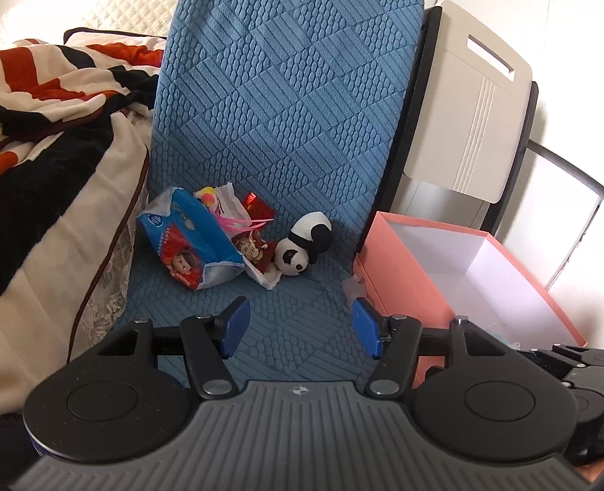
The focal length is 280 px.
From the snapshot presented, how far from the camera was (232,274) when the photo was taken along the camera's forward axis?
38.6 centimetres

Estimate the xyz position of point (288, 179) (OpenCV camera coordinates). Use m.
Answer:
(-0.021, -0.092, 0.434)

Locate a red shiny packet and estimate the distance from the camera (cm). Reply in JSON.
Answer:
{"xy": [259, 206], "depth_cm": 45.6}

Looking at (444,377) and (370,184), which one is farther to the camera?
(370,184)

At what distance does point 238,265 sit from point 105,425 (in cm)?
34.4

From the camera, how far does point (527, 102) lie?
413mm

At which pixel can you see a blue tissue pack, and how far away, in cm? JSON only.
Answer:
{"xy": [188, 246], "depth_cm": 36.9}

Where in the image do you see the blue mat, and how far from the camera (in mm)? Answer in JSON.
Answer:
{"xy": [279, 113], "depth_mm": 373}

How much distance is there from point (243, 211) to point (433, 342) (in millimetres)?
396

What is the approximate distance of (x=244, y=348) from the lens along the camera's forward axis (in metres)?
0.313

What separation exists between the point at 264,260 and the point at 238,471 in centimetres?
38.6

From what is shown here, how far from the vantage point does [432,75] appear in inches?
14.83

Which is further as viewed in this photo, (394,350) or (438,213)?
(438,213)

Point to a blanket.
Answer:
(56, 94)

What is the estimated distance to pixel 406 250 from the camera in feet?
1.210

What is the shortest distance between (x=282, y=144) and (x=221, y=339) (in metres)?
0.348

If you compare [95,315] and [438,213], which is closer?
[95,315]

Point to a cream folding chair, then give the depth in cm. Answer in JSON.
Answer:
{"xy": [471, 125], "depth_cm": 42.9}

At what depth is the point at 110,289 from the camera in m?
0.264

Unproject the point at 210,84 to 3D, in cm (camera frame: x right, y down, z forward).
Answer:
(-12.6, -21.3, 33.5)

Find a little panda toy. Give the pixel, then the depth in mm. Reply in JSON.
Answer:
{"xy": [304, 246], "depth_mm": 429}

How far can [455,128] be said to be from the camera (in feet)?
1.405

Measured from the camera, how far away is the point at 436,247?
52.0 cm
